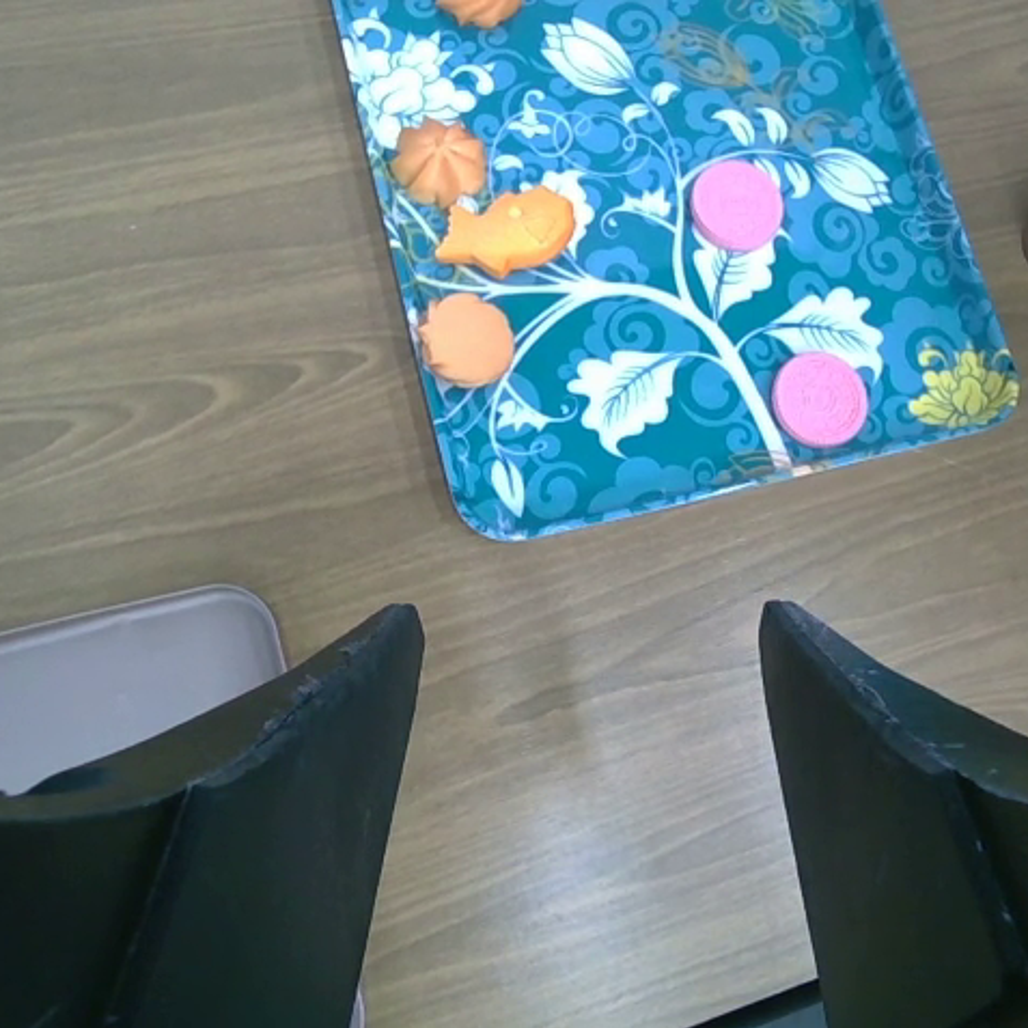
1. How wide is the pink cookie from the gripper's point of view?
4.5 cm
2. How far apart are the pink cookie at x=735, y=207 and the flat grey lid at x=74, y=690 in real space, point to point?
34.2 cm
